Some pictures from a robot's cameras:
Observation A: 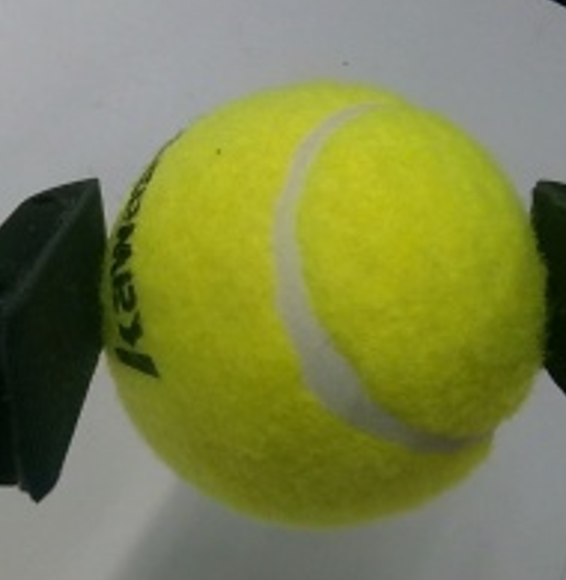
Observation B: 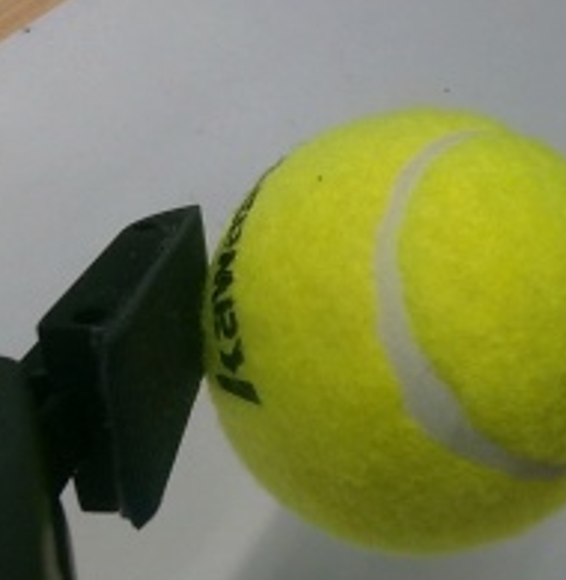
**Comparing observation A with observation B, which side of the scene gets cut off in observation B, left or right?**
Right.

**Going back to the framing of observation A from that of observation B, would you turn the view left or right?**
Right.

